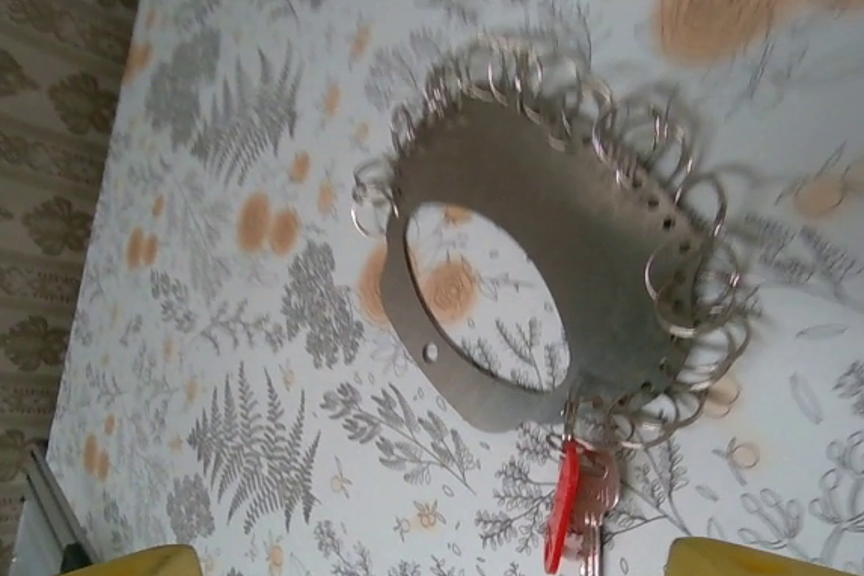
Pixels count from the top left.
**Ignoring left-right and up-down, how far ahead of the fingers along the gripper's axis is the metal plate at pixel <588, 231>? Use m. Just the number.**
0.140

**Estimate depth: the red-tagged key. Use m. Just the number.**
0.183

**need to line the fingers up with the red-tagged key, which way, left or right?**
right

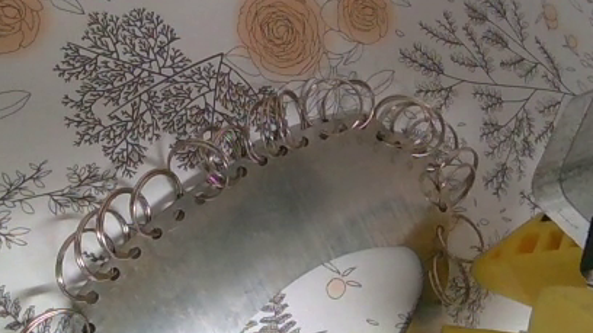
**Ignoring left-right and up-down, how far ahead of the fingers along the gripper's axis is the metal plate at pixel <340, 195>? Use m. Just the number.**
0.119

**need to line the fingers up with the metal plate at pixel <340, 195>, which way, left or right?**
right

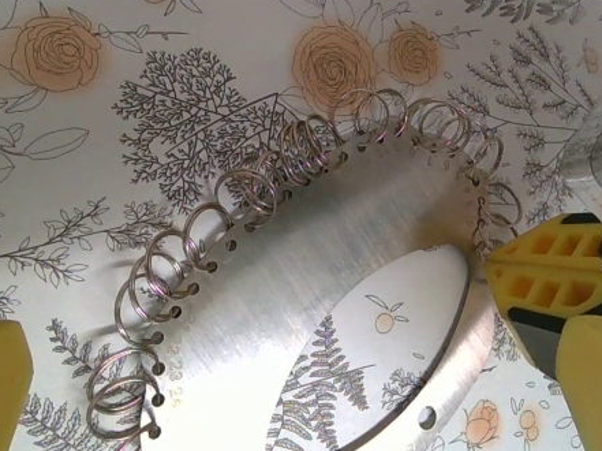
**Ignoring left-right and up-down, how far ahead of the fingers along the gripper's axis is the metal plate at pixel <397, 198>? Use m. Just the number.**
0.122

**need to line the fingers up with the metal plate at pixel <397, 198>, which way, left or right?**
right

